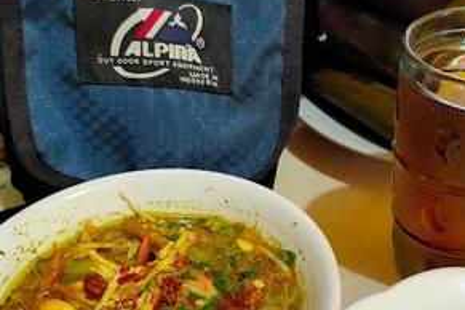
The alpina logo patch near (152, 40) lies at a distance from the white plate near (382, 147) of about 0.143 metres.
From the viewpoint of this photo, the white plate near (382, 147) is 0.579 metres away.
The alpina logo patch appears at a camera distance of 0.500 metres.
The depth at pixel (195, 248) is 0.484 metres.
The distance from pixel (90, 224) to pixel (440, 40) is 0.181 metres.
The direct distance between pixel (56, 24) and pixel (195, 248) works out to 0.123 metres.
From the viewpoint of this photo, pixel (56, 24) is 0.496 metres away.
The distance between the lens and pixel (90, 224) is 0.485 metres.
